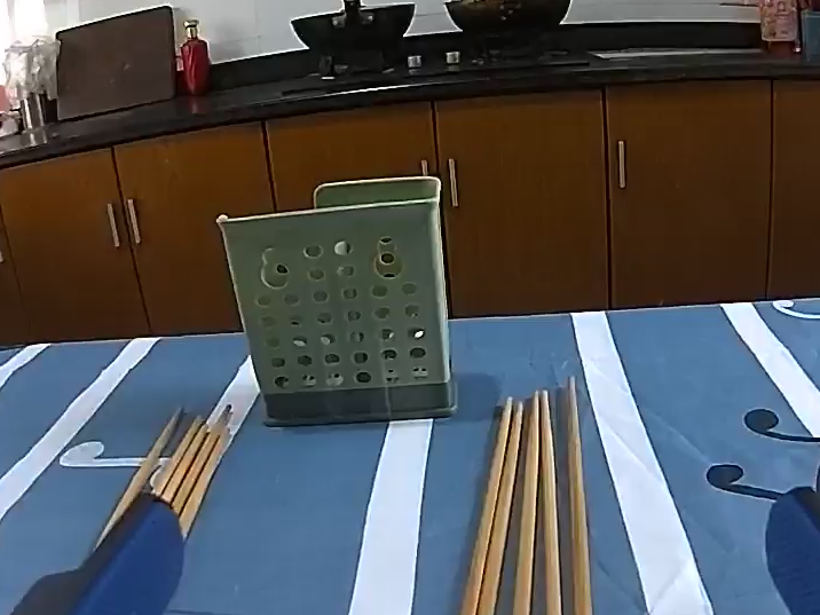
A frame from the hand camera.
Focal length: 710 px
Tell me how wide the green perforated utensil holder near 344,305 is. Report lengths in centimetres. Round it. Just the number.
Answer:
13
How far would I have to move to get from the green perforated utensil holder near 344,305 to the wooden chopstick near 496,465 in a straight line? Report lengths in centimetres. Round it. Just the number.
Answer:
13
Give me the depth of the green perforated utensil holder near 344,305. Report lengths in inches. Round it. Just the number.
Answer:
17
